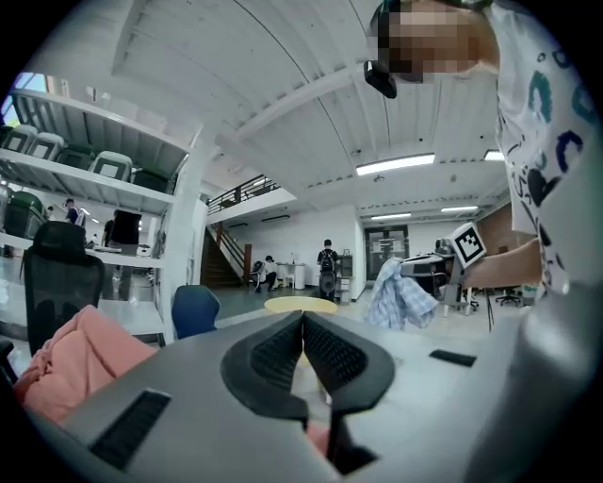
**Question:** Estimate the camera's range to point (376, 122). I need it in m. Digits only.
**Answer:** 1.48

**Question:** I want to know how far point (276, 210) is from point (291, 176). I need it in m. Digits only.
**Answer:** 2.21

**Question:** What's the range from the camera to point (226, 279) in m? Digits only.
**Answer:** 3.96

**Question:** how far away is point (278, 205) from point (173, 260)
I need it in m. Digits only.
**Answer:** 3.21

